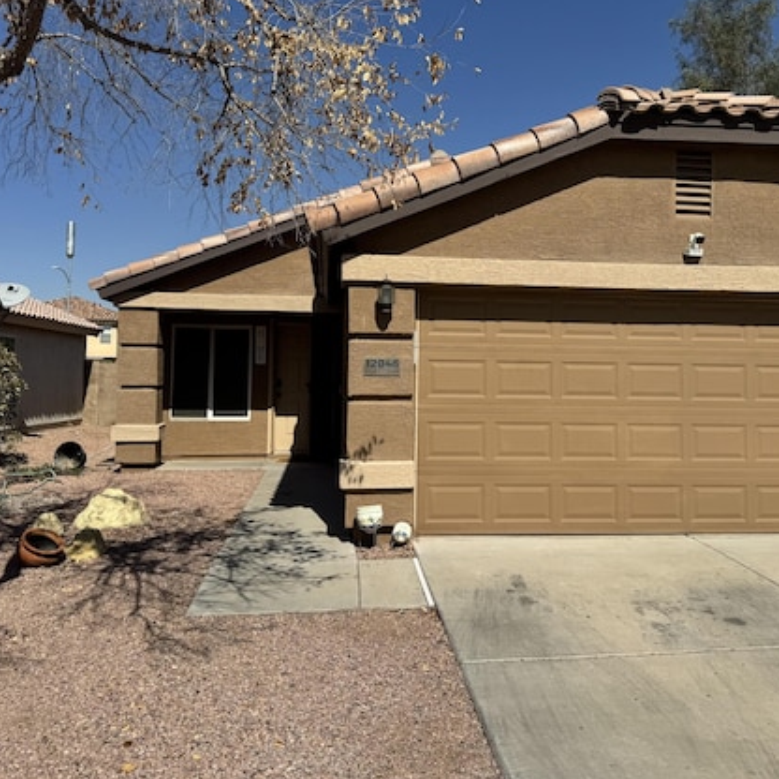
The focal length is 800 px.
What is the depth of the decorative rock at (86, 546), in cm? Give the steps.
Opposite edges: (67, 549), (106, 549)
Real size: about 33.4 cm
Apparent size = 106 - 67 = 39 px
Depth = focal length * real size / apparent size = 800 * 33.4 / 39 = 685.1 cm
